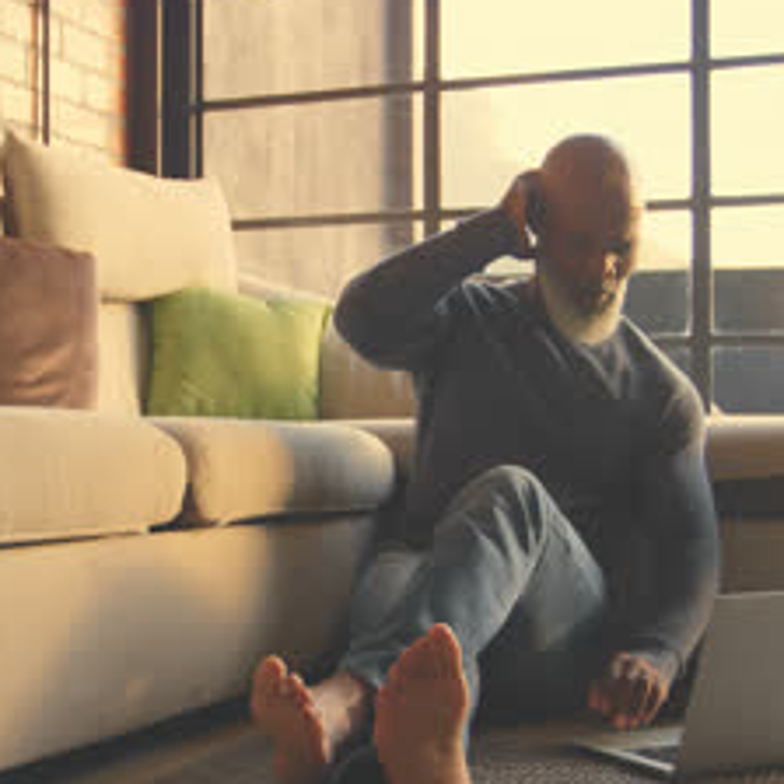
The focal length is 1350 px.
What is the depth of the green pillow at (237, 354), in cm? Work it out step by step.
Edge pixels: (146, 353), (320, 353)
Actual size ≈ 35.4 cm
Apparent size = 320 - 146 = 174 px
Depth = focal length * actual size / apparent size = 1350 * 35.4 / 174 = 274.7 cm
